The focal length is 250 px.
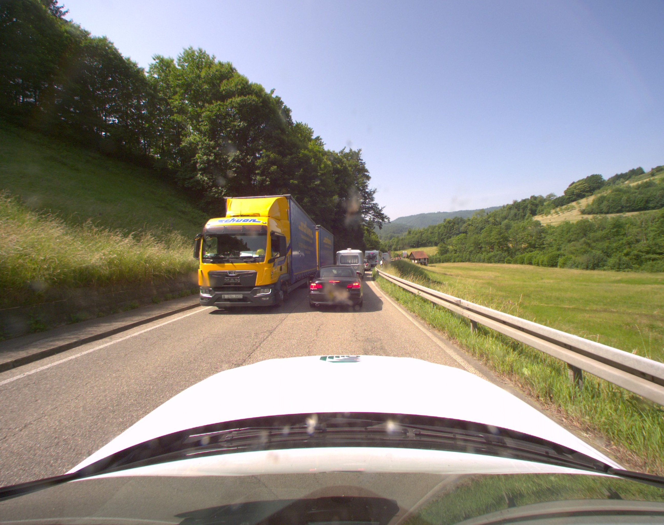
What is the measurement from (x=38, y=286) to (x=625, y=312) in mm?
44270

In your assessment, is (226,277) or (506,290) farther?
(506,290)

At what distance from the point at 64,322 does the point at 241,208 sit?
556cm

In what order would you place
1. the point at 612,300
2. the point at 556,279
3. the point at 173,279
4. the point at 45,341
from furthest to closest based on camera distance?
the point at 556,279
the point at 612,300
the point at 173,279
the point at 45,341

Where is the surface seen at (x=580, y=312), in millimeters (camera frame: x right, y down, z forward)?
(27365, 5670, 27876)

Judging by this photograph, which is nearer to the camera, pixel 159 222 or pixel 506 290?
pixel 159 222

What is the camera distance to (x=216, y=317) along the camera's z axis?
7.03 m

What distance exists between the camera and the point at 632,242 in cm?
7227

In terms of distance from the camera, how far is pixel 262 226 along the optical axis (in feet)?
26.0

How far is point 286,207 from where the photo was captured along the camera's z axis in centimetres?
970

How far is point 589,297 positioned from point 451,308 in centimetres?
4576

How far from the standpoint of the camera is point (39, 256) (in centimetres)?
579

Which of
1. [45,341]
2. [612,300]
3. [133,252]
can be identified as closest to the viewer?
[45,341]

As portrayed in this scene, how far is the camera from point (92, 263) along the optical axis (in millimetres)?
6820

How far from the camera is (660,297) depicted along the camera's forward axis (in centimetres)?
3263

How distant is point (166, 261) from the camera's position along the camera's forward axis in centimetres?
1005

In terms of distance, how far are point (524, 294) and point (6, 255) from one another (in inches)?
1999

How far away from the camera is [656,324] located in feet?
69.0

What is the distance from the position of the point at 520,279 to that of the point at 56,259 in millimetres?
79431

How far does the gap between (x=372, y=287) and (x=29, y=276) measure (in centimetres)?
1202

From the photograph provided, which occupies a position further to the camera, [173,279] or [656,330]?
[656,330]

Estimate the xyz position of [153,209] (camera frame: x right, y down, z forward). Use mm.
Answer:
(-19008, -5262, 25719)

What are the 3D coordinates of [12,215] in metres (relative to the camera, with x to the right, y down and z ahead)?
(-12.05, -1.65, 9.23)
